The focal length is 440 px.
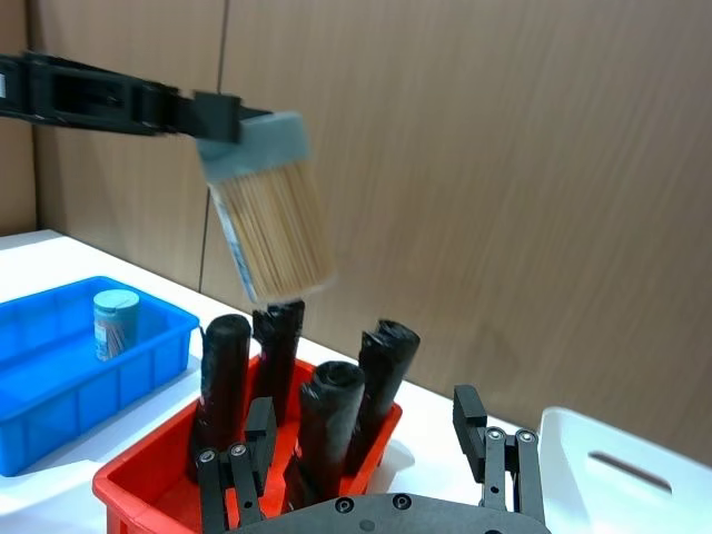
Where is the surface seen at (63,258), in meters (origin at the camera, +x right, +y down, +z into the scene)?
(-0.514, -0.016, 0.771)

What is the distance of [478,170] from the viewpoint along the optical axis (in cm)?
53.9

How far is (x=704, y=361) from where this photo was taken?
496 mm

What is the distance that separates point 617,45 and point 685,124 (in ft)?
0.35

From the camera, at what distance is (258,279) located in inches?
7.80

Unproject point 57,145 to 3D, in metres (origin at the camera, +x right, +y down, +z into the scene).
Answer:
(-0.548, -0.227, 0.802)

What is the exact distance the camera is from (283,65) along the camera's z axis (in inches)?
23.77

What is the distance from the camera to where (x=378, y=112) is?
57.0 cm

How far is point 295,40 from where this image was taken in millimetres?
588

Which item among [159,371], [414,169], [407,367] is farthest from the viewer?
[414,169]

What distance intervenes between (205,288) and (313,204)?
0.61m

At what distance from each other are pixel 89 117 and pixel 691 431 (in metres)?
0.67

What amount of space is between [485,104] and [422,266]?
219 millimetres

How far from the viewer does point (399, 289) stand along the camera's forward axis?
2.039 feet

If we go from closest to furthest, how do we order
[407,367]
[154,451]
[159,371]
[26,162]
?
[154,451]
[407,367]
[159,371]
[26,162]

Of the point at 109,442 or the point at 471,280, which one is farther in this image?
the point at 471,280

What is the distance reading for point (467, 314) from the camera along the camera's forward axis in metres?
0.59

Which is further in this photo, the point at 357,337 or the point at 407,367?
the point at 357,337

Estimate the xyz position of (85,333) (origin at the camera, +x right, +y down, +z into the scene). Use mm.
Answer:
(-355, 87, 575)

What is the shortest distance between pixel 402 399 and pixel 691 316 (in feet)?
1.18

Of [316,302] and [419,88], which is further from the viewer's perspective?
[316,302]

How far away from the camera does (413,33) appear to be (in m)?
0.53

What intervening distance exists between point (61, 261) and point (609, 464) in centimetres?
86.1
